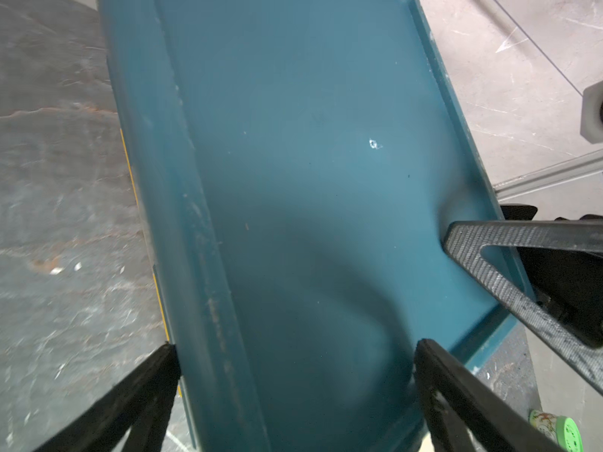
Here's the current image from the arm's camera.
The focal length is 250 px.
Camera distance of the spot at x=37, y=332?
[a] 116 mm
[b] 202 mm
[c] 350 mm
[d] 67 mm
[b] 202 mm
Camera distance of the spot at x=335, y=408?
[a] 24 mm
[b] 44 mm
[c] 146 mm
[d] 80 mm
[d] 80 mm
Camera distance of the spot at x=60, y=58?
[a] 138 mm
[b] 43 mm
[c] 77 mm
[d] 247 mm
[d] 247 mm
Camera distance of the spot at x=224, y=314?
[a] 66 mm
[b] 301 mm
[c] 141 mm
[a] 66 mm
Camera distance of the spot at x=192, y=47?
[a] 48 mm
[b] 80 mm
[b] 80 mm
